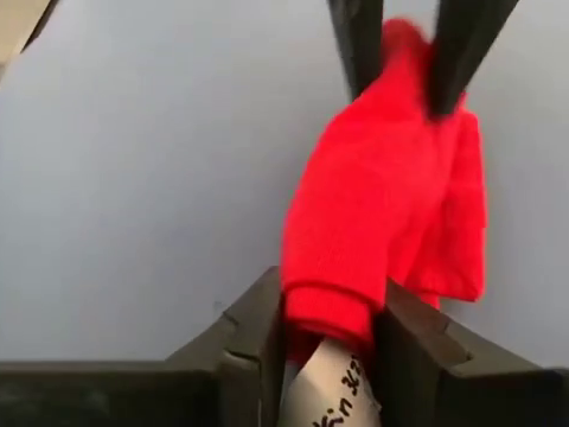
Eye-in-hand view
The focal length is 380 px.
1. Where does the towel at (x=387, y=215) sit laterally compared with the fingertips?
Something like 1.3 centimetres right.
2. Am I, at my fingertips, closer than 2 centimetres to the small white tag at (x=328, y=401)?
No
